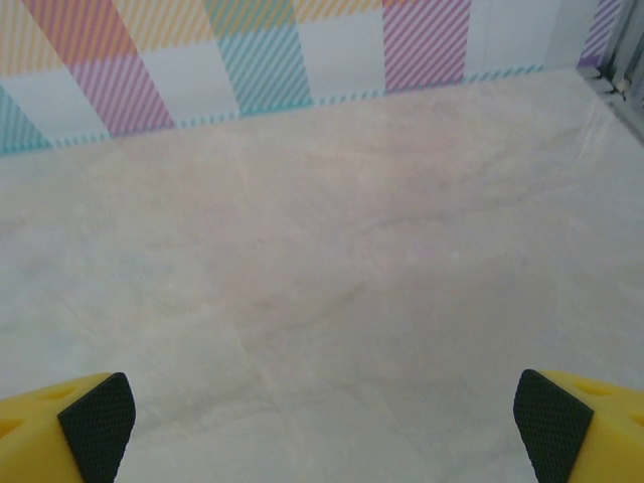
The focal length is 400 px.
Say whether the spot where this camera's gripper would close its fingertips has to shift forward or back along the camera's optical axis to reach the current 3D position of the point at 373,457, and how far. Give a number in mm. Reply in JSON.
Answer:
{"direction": "forward", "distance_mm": 118}

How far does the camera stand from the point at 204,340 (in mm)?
275

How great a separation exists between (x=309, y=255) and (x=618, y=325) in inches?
8.01

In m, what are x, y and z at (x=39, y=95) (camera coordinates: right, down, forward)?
(-0.326, -0.174, 0.460)

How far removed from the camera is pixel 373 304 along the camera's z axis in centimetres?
27.0

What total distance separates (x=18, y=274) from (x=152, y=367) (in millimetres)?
185

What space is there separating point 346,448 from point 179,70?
41.4cm

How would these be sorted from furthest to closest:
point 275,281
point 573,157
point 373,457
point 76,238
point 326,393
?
point 76,238 → point 573,157 → point 275,281 → point 326,393 → point 373,457

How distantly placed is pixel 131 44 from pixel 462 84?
1.170 ft

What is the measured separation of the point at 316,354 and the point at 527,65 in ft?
1.328

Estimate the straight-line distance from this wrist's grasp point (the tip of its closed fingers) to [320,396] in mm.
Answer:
155

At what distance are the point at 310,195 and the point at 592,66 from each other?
1.175 ft

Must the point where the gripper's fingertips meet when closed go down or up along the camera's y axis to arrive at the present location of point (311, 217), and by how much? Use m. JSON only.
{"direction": "up", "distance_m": 0.056}

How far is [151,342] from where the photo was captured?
28.2 centimetres

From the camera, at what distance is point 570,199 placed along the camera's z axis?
0.978 feet

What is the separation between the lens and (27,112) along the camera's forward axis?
0.475m

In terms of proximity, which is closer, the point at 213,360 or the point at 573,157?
the point at 213,360

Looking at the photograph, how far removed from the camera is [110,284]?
1.064 ft

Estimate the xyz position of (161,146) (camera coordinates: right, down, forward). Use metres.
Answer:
(-0.176, -0.109, 0.444)

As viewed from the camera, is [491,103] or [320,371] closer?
[320,371]

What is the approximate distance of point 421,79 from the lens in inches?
17.72

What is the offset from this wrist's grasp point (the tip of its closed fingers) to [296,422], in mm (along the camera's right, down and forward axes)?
(-14, 70, 137)

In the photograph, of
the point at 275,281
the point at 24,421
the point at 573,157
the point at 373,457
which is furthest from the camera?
the point at 573,157

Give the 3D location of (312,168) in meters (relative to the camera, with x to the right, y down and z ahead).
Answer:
(-0.005, -0.070, 0.374)

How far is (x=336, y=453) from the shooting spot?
8.50 inches

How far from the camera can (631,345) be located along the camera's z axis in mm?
224

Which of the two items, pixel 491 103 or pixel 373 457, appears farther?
pixel 491 103
